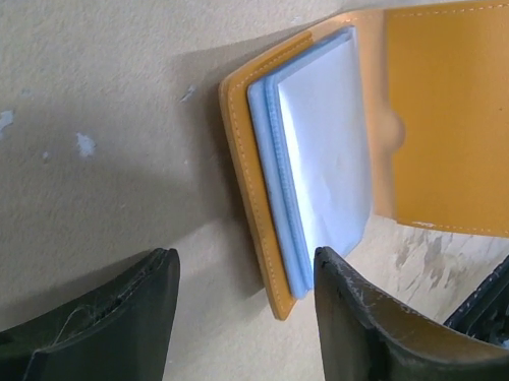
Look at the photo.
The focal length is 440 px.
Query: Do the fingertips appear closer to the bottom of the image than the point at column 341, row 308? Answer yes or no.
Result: No
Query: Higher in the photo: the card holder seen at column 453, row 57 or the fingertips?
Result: The card holder seen at column 453, row 57
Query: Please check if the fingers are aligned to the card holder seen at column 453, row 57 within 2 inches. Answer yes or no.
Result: No
